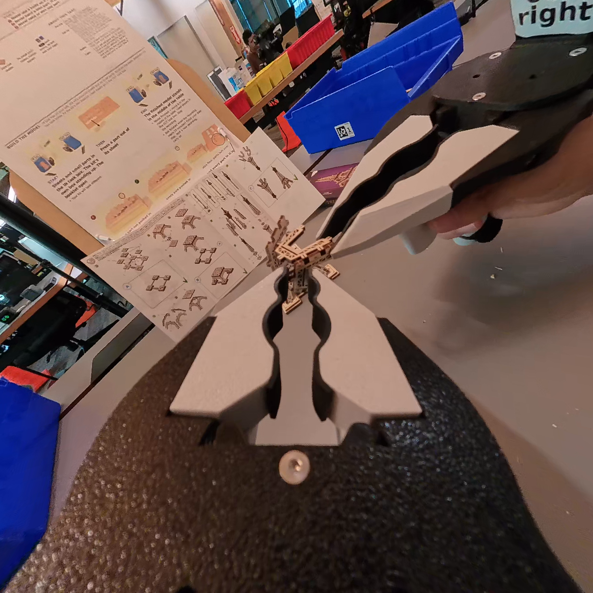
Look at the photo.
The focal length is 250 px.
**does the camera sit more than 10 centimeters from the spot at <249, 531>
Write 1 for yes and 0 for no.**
0

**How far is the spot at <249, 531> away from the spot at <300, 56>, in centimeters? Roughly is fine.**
That's roughly 236 centimeters.

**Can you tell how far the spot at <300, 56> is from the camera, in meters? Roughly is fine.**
It's 1.70 meters away.

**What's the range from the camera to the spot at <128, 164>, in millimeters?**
It's roughly 394 millimeters from the lens.

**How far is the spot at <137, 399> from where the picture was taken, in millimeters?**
67 millimeters from the camera.

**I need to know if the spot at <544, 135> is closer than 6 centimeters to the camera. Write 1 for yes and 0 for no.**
0

